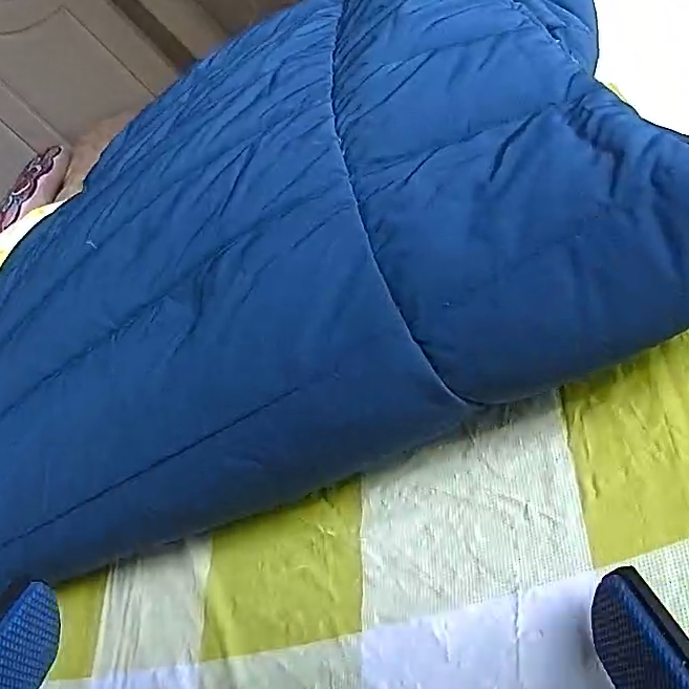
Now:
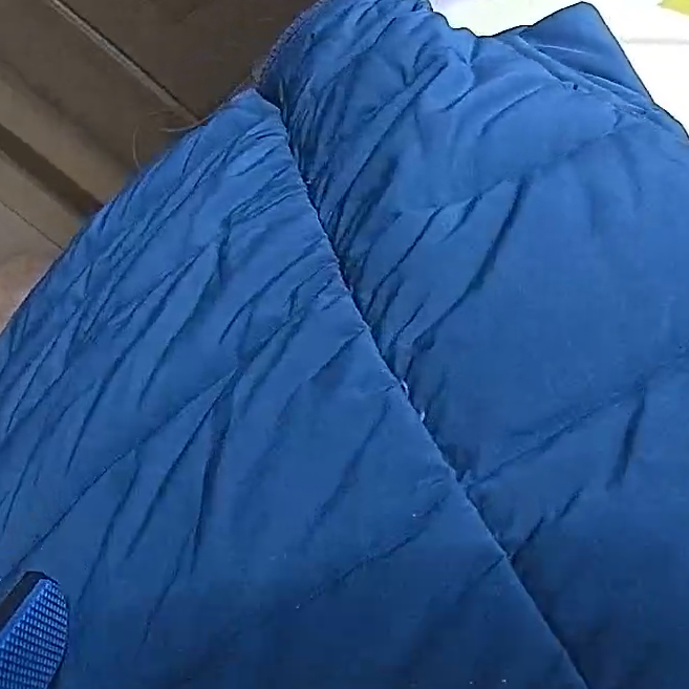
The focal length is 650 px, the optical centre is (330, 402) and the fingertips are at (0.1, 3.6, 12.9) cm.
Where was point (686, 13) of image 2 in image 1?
out of view
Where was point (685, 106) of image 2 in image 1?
[607, 26]
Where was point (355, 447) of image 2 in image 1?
[308, 164]
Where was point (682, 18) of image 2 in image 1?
out of view
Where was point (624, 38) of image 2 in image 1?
out of view
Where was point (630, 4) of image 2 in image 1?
out of view
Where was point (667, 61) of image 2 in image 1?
out of view
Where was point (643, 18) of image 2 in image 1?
out of view
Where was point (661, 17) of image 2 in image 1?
out of view
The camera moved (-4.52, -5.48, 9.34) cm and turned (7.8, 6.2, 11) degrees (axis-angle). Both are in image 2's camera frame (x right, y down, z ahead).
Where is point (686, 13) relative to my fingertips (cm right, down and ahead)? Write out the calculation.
In image 1: out of view, so can't triangulate
Depth by eye ≈ 18.0 cm
Right of the camera ≈ 13.1 cm
Down from the camera ≈ -14.3 cm
From the fingertips = (right, down, depth) − fingertips = (13.1, -14.3, 18.0) − (0.1, 3.6, 12.9) = (13.0, -17.9, 5.1) cm
Between the fingers? no
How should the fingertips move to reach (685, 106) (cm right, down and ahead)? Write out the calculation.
In image 1: (607, 26)
Lens distortion: too large to triangulate
Depth by eye ≈ 15.9 cm
Right of the camera ≈ 10.7 cm
Down from the camera ≈ -8.9 cm
From the fingertips = (right, down, depth) − fingertips = (10.7, -8.9, 15.9) − (0.1, 3.6, 12.9) = (10.6, -12.5, 3.0) cm
Between the fingers? no
